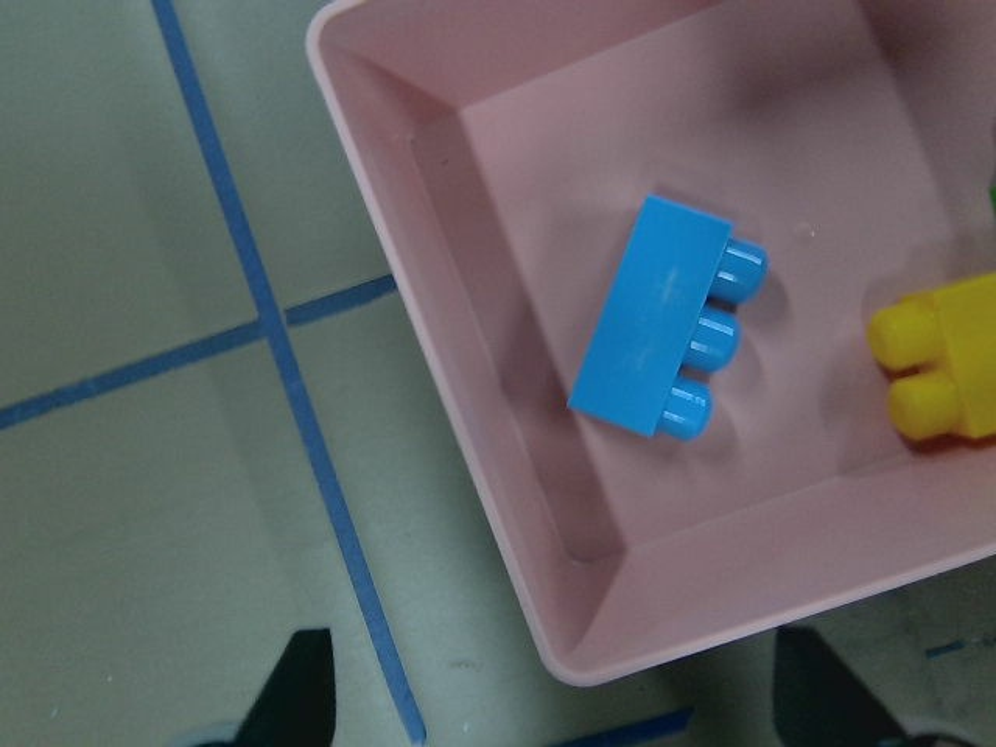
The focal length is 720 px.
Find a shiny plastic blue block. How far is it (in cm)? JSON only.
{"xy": [659, 330], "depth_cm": 29.9}
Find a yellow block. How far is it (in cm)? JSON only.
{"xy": [936, 338], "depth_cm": 29.3}
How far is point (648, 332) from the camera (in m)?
0.30
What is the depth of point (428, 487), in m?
0.34
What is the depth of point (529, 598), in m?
0.24
